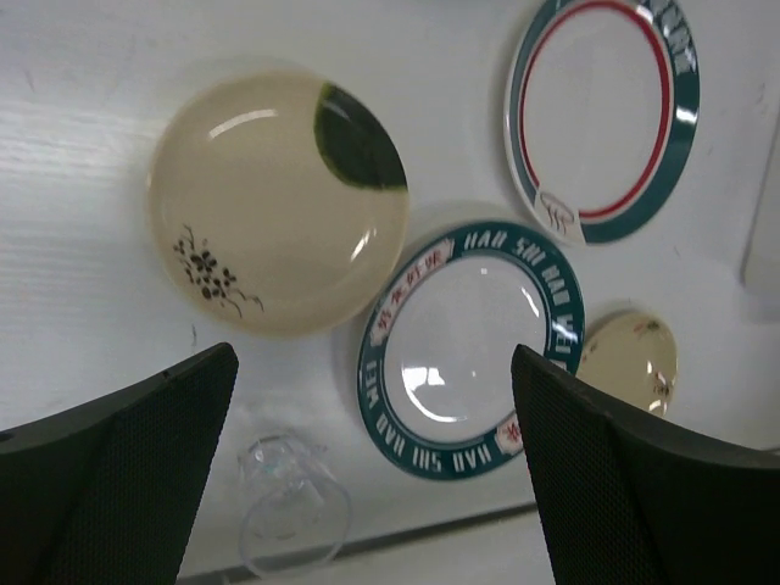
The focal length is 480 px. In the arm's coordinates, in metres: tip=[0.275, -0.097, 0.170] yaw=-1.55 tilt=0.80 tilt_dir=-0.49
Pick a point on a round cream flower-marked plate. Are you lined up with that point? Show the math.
Round cream flower-marked plate: pixel (280, 198)
Going straight down, the gripper lands at: (264, 276)
Offset right in the image ≈ 0.012 m
Offset up in the image ≈ 0.047 m
Image right, in the arm's axes = (cos(yaw), sin(yaw)) = (cos(-1.55), sin(-1.55)) = (0.021, -1.000)
Image up, in the arm's axes = (-sin(yaw), cos(yaw)) = (1.000, 0.021)
Move = offset right × image right + offset up × image up = 0.012 × (0.021, -1.000) + 0.047 × (1.000, 0.021) = (0.047, -0.011) m
Target = tip + move = (0.275, -0.097) + (0.047, -0.011) = (0.322, -0.108) m
Length of the move = √(0.047² + (-0.011)²) = 0.048 m
Lined up (within 0.02 m)? 0.048 ≥ 0.02, so no
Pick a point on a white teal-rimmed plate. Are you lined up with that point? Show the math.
White teal-rimmed plate: pixel (602, 104)
Going straight down, the gripper lands at: (264, 276)
Offset right in the image ≈ 0.263 m
Offset up in the image ≈ 0.120 m
Image right, in the arm's axes = (cos(yaw), sin(yaw)) = (cos(-1.55), sin(-1.55)) = (0.021, -1.000)
Image up, in the arm's axes = (-sin(yaw), cos(yaw)) = (1.000, 0.021)
Move = offset right × image right + offset up × image up = 0.263 × (0.021, -1.000) + 0.120 × (1.000, 0.021) = (0.126, -0.260) m
Target = tip + move = (0.275, -0.097) + (0.126, -0.260) = (0.401, -0.357) m
Length of the move = √(0.126² + (-0.260)²) = 0.289 m
Lined up (within 0.02 m)? 0.289 ≥ 0.02, so no
